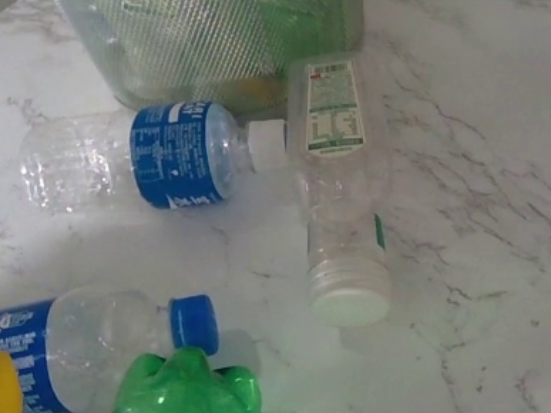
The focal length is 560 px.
1. A lid slides in horizontally and hides the white-capped bottle @ (155, 153) only after hiding the blue-labelled bottle @ (70, 335). From which side of the image does it enter: left or right?
left
2. If the white-capped bottle @ (155, 153) were slid straight toward the blue-labelled bottle @ (70, 335), would it move right or left across the image?
left
